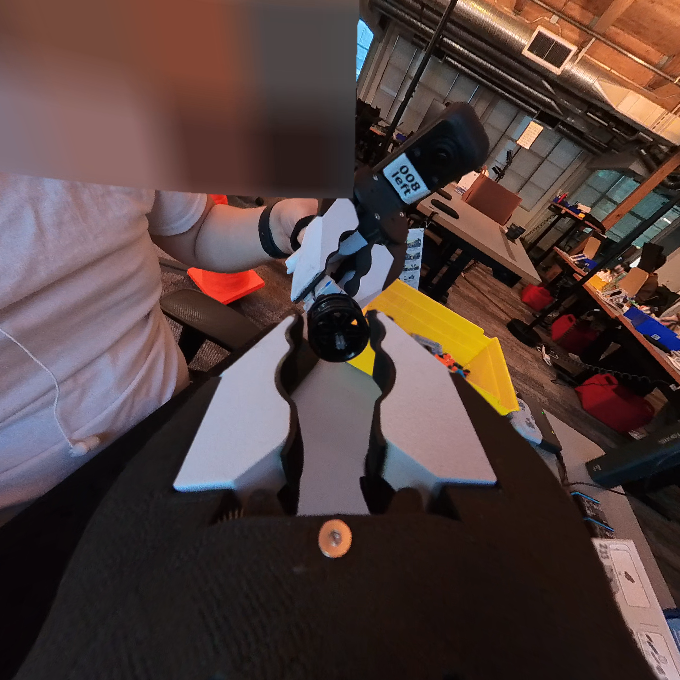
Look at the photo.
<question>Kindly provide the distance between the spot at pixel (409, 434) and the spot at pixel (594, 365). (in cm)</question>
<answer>354.1 centimeters</answer>
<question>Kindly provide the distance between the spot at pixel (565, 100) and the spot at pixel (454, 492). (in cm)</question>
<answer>759.4 centimeters</answer>
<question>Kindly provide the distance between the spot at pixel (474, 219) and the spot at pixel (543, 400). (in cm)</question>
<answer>153.3 centimeters</answer>
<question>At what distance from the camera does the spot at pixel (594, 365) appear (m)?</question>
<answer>2.689 meters</answer>
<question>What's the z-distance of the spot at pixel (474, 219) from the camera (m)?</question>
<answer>1.983 meters</answer>
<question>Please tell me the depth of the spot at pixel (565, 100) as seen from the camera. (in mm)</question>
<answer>4998 millimeters</answer>
